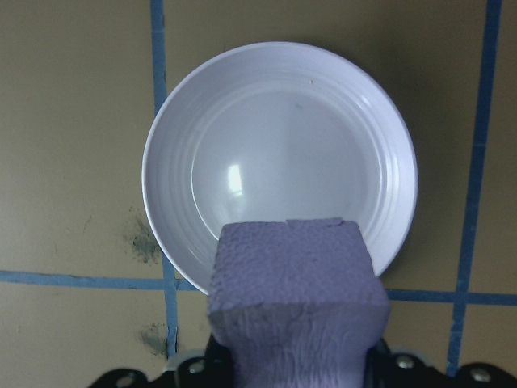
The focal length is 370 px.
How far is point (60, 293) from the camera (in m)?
0.330
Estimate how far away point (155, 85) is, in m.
0.288
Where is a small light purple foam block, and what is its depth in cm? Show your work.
Pixel: (299, 303)
Endpoints: (208, 303), (388, 303)
Size in the image = 388 - 208 = 180 px
True size ≈ 5.8 cm
Depth = focal length · true size / size in the image = 370 · 5.8 / 180 = 11.9 cm
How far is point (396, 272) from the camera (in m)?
0.299
